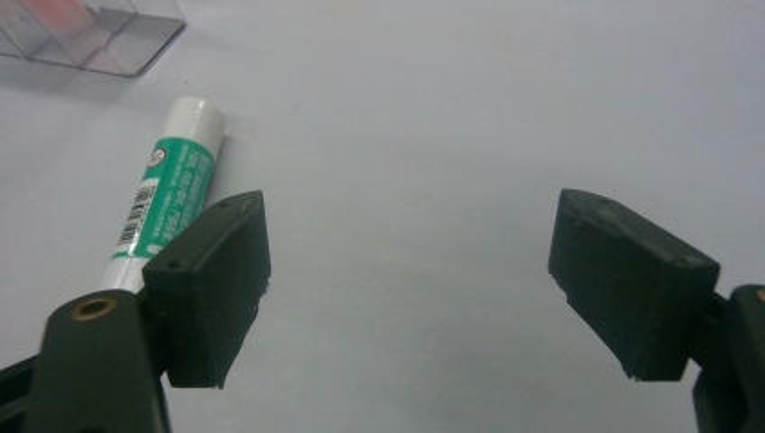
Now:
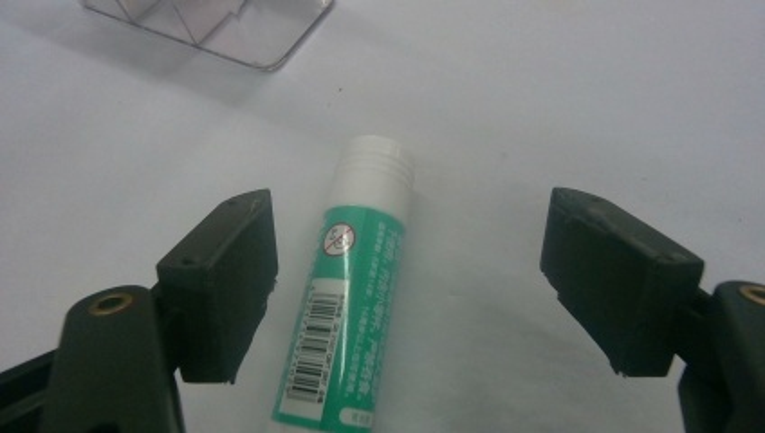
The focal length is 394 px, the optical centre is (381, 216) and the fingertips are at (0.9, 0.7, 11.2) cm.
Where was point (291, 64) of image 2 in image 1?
[152, 70]
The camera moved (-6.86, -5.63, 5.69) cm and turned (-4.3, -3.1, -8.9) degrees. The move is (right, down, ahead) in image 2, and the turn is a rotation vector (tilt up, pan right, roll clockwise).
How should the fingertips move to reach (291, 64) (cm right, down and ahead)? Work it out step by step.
In image 1: (152, 70)
Lens distortion: small
Corrected for the turn = (152, 70) rotated by (4.3, 3.1, 8.9) degrees = (200, 7)
Shift in x = 200 - 291 = -91 px
Pixels from centre = 200 - 381 = -181 px
Depth = (focal length * move right - pixels from centre * move ahead) / shift = (394 * (-6.86) - (-181) * 5.69) / (-91) = (-2702.84 - (-1029.89)) / (-91) = -1672.95 / (-91) = 18.4 cm
Right of the camera = (x - centre x) * depth / focal length = (291 - 381) * 18.4 / 394 = -4.2 cm
Down from the camera = (y - centre y) * depth / focal length = (64 - 216) * 18.4 / 394 = -7.1 cm
From the fingertips = (right, down, depth) - fingertips = (-4.2, -7.1, 18.4) - (0.9, 0.7, 11.2) = (-5.1, -7.8, 7.2) cm
Between the fingers? no
